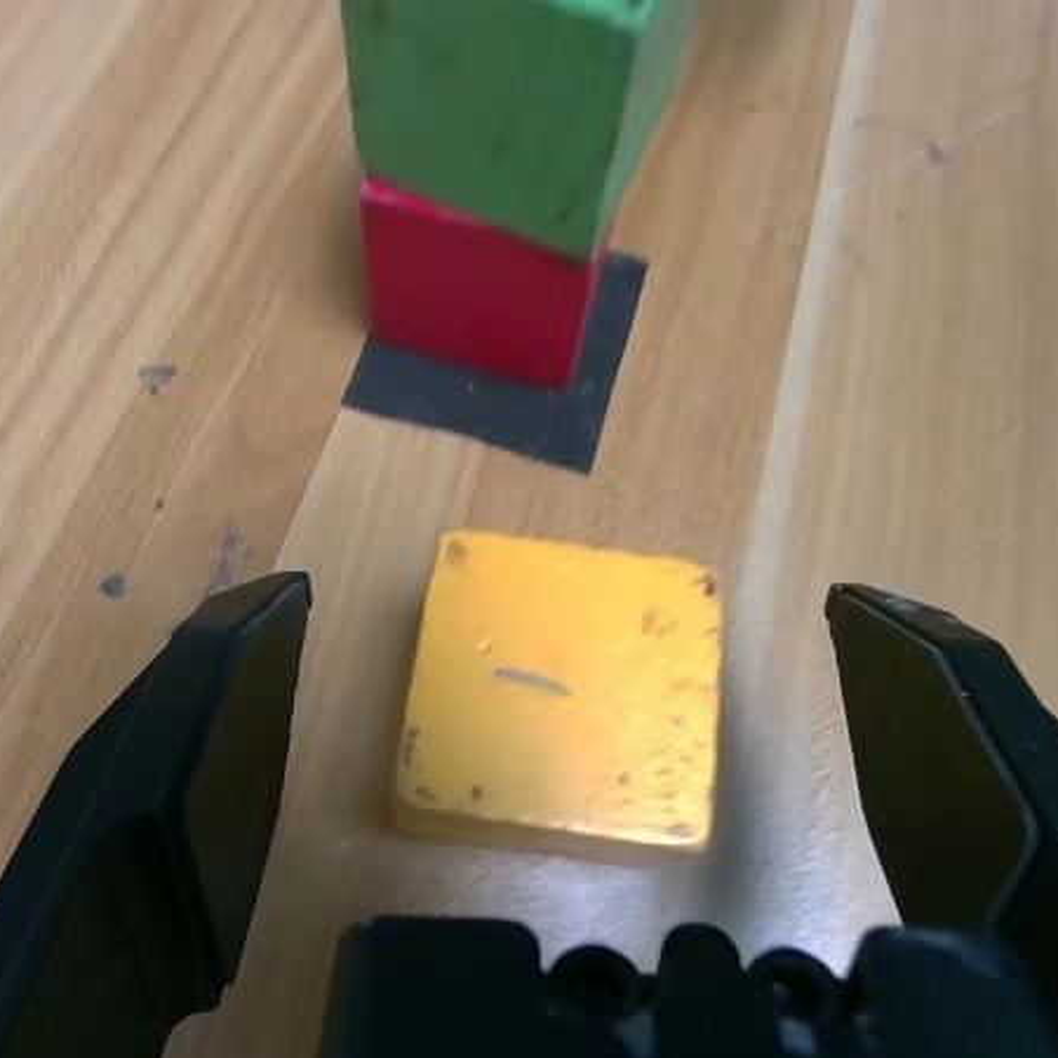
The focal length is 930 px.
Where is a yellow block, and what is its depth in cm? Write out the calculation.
Pixel: (565, 682)
Edges: (416, 680), (717, 714)
Span in the image = sqrt((717 - 416)^2 + (714 - 680)^2) = 303 px
Actual span: about 3.8 cm
Depth = focal length * actual span / span in the image = 930 * 3.8 / 303 = 11.7 cm
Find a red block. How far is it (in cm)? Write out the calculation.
Pixel: (471, 295)
Edges: (367, 257), (586, 319)
Span in the image = sqrt((586 - 367)^2 + (319 - 257)^2) = 228 px
Actual span: about 3.9 cm
Depth = focal length * actual span / span in the image = 930 * 3.9 / 228 = 15.9 cm
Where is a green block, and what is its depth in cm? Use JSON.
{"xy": [513, 111], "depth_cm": 12.3}
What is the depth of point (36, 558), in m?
0.158
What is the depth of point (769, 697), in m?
0.157
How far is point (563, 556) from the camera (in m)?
0.124
